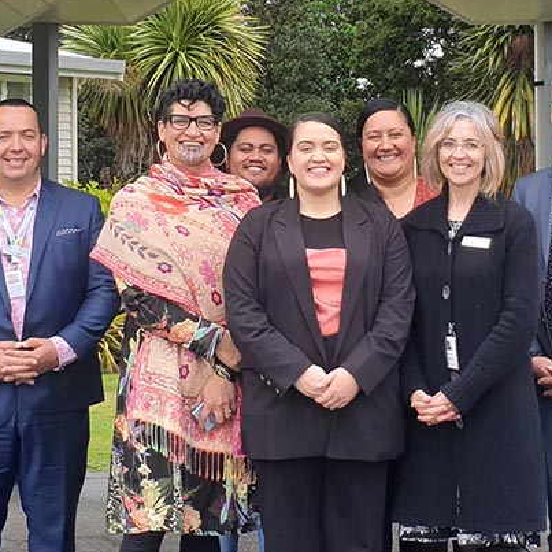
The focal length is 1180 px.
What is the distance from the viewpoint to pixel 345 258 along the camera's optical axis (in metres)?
3.83

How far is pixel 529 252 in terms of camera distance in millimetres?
3896

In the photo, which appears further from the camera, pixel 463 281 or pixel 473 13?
pixel 473 13

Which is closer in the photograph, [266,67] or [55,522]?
[55,522]

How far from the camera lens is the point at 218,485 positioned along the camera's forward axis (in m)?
4.07

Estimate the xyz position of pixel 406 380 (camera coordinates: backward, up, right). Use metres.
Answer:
(-3.95, -0.35, 0.44)

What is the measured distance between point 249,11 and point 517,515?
2325 cm

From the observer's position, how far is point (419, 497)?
3.97 m

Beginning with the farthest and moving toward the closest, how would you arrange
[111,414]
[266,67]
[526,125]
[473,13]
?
[266,67], [526,125], [111,414], [473,13]

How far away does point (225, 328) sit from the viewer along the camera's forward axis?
3998 millimetres

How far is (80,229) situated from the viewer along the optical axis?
4.46m

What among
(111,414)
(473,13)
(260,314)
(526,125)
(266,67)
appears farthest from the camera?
(266,67)

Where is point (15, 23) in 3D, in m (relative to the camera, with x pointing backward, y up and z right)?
(-5.18, 1.10, -1.13)

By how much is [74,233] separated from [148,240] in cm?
56

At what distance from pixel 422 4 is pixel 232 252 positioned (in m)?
20.3

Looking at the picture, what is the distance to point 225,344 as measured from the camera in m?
3.96

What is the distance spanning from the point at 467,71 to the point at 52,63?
50.7 ft

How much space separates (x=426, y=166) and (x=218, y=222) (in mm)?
753

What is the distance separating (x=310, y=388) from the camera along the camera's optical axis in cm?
370

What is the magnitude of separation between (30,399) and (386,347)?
1.39m

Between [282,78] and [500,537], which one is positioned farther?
[282,78]

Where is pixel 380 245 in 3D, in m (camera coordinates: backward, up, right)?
(-3.89, 0.10, 0.34)

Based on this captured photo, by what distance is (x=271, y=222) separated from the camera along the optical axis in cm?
390
